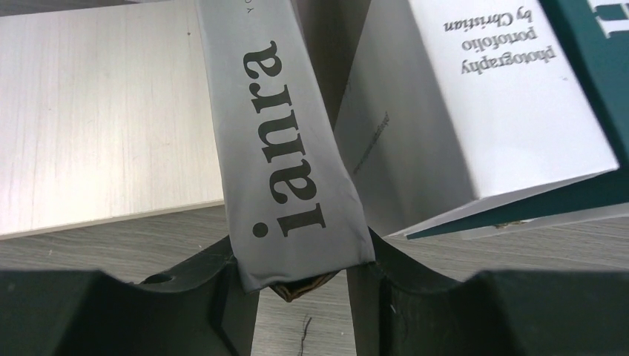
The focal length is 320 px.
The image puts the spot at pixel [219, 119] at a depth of 0.11 m.
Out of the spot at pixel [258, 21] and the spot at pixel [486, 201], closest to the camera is the spot at pixel [486, 201].
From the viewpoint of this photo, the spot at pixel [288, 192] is 0.10 m away.
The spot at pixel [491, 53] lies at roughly 0.09 m from the camera.
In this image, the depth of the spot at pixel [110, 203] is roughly 0.24 m.
